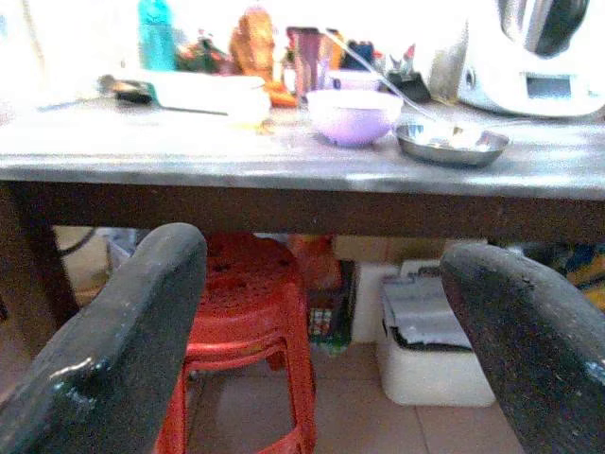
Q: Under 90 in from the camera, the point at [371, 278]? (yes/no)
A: yes
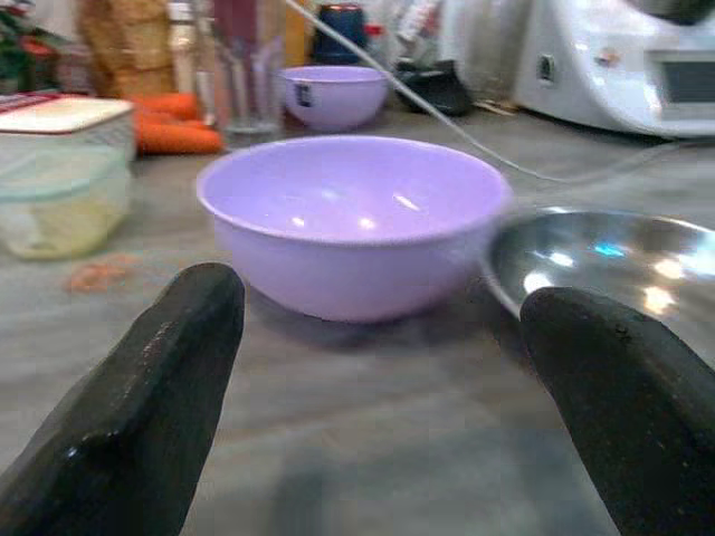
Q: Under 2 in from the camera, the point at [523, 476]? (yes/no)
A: no
